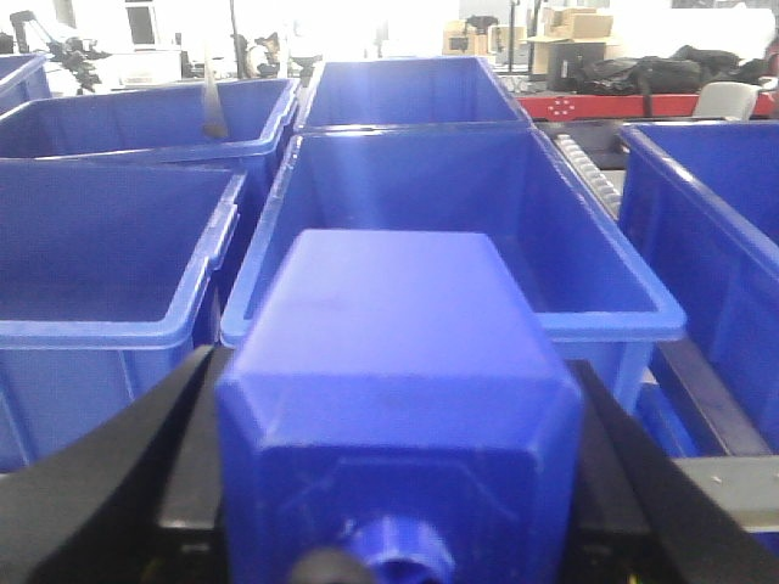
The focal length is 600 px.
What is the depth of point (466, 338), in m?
0.084
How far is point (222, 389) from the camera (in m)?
0.074
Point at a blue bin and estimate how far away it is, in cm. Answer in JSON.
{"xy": [112, 250], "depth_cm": 77.3}
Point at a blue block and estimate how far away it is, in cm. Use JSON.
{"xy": [398, 400], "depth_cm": 7.2}
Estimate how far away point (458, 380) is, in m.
0.074
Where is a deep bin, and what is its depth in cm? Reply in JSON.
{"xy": [440, 90], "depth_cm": 125.1}
